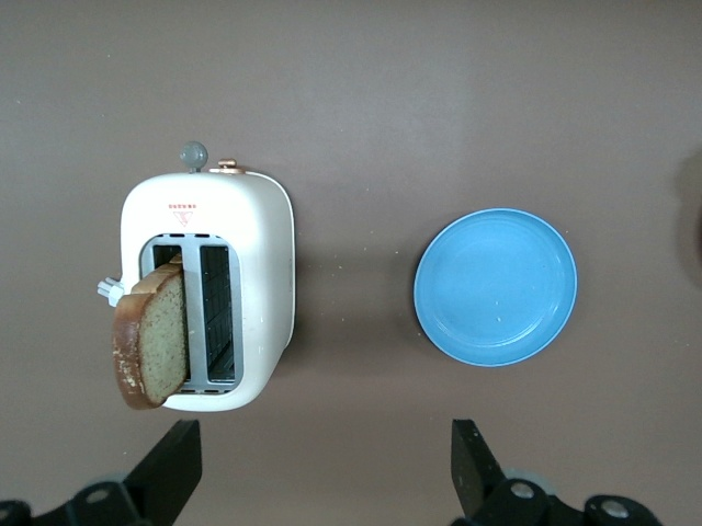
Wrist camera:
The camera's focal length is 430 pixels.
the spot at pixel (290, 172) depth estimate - 511 mm
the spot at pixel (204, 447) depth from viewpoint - 589 mm
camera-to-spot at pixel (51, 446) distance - 590 mm
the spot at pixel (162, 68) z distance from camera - 488 mm
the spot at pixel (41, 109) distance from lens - 498 mm
